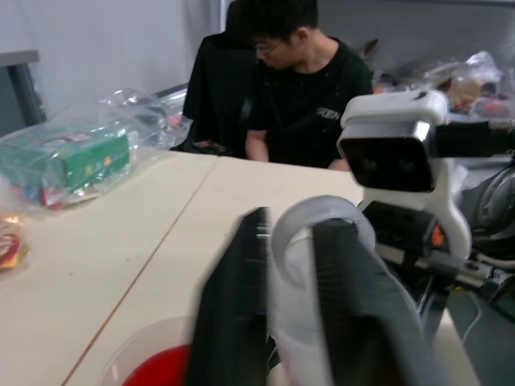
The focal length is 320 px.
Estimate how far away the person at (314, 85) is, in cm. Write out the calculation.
Actual span ≈ 34.8 cm
Edges: (252, 85), (372, 85)
Apparent span = 372 − 252 = 120 px
Distance from the camera = focal length × actual span ÷ apparent span = 320 × 34.8 ÷ 120 = 92.8 cm
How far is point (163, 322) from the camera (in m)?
0.222
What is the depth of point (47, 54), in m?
0.811
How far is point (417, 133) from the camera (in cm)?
13.4
